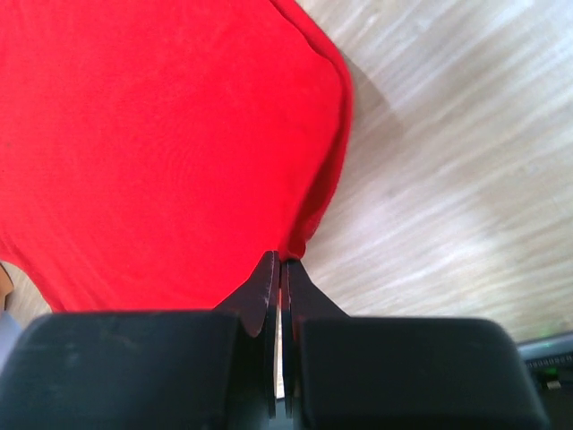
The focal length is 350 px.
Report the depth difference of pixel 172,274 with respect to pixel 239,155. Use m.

Depth difference is 0.11 metres.

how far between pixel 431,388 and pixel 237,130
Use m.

About 0.24 metres, straight-line.

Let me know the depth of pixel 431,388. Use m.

Roughly 0.03 metres.

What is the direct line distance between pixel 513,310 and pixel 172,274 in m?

Straight line: 0.31 metres.

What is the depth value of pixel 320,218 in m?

Roughly 0.25 metres.

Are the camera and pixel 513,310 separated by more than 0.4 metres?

no

